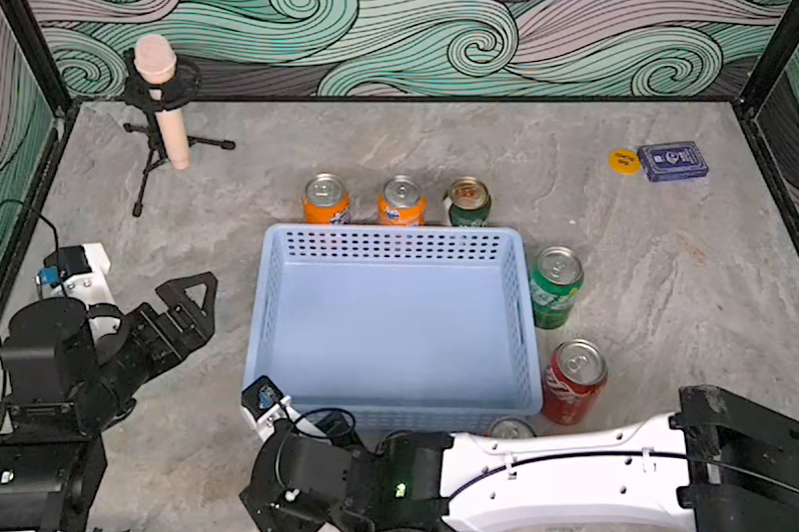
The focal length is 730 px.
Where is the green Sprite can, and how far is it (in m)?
(556, 280), 0.890 m
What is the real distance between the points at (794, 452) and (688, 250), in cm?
59.5
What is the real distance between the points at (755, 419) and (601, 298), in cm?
53.7
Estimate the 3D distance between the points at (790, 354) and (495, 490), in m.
0.624
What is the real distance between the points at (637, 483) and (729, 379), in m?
0.549
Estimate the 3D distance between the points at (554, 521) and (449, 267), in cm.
51.1
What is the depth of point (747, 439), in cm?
45.5
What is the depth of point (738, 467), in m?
0.493
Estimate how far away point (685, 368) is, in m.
0.937
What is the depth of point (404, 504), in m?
0.548
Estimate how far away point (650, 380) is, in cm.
92.4
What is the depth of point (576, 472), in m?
0.484
